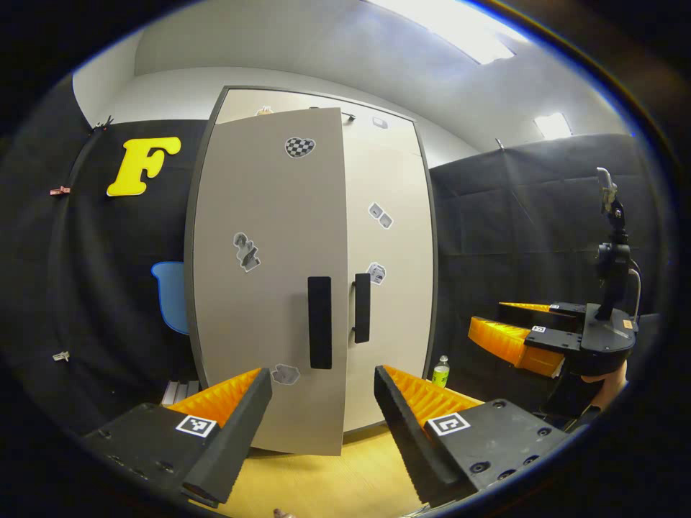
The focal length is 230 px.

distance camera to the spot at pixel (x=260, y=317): 31.8 centimetres
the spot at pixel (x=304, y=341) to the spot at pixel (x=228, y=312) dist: 13.2 centimetres
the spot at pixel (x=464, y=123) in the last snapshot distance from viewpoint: 184.1 centimetres
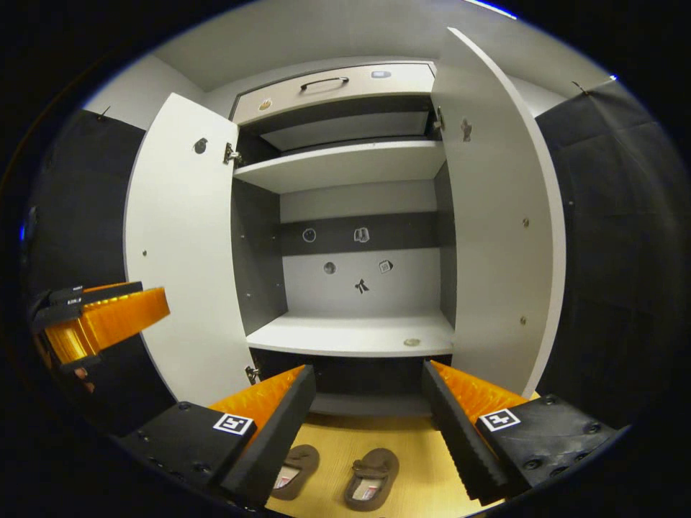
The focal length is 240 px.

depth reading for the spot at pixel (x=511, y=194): 18.2 centimetres
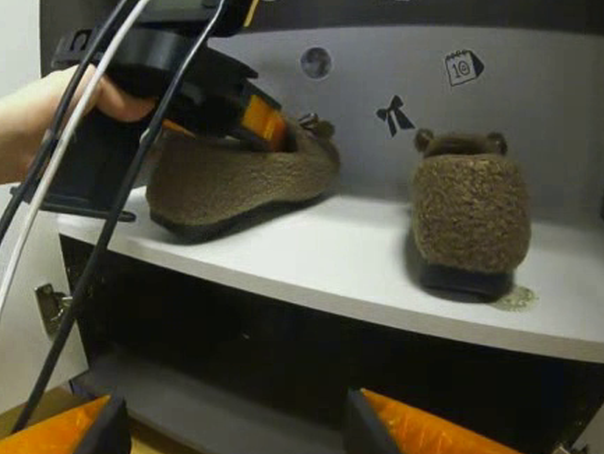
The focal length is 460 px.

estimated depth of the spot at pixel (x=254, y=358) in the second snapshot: 49.0 centimetres
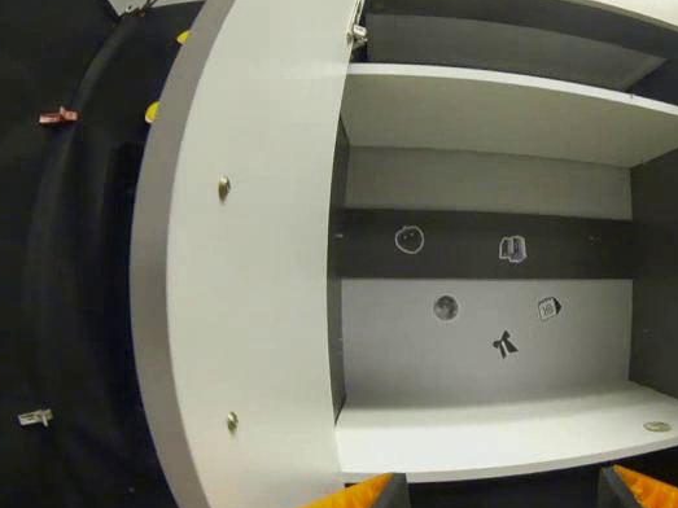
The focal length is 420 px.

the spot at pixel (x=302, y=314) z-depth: 29.4 centimetres
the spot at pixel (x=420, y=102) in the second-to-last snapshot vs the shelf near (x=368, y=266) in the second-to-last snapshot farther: the spot at pixel (x=420, y=102) in the second-to-last snapshot
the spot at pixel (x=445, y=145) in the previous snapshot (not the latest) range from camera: 30.4 centimetres
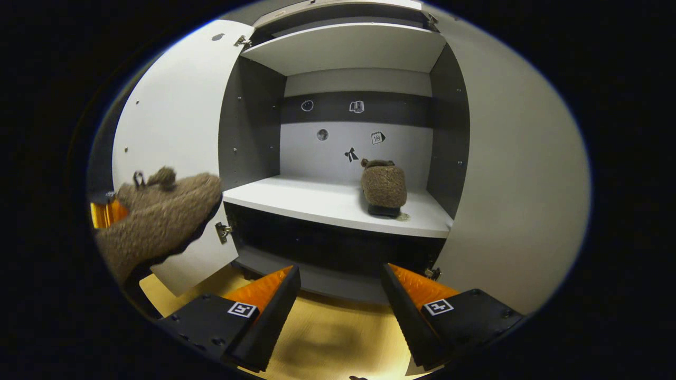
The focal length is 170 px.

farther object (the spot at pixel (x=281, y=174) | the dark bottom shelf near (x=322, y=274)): the spot at pixel (x=281, y=174)
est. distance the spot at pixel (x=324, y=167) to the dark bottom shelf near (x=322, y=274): 35.1 centimetres
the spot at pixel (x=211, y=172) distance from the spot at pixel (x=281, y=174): 28.4 centimetres
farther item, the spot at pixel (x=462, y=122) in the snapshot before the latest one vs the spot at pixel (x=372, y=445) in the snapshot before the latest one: the spot at pixel (x=462, y=122) in the snapshot before the latest one
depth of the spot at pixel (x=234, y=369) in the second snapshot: 40.8 centimetres
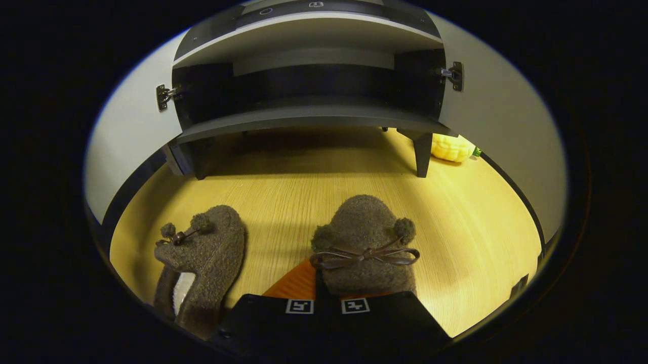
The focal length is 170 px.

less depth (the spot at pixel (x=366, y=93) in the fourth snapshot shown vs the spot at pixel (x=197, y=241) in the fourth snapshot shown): the spot at pixel (x=197, y=241) in the fourth snapshot shown
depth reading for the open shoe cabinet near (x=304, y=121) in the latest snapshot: 18.7 centimetres
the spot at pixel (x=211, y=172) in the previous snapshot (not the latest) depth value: 28.5 centimetres
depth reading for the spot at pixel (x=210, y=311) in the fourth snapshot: 15.4 centimetres
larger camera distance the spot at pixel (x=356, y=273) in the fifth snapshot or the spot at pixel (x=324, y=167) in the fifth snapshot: the spot at pixel (x=324, y=167) in the fifth snapshot
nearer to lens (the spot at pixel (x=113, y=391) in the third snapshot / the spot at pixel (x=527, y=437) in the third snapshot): the spot at pixel (x=527, y=437) in the third snapshot
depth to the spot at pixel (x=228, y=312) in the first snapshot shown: 32.1 centimetres
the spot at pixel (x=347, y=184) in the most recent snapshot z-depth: 26.7 centimetres
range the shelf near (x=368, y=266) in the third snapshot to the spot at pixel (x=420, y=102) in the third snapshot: 25.4 centimetres
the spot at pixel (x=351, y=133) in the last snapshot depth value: 44.1 centimetres
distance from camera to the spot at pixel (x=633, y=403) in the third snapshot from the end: 44.4 centimetres
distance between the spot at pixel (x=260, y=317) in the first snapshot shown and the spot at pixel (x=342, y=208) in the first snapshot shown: 21.7 centimetres
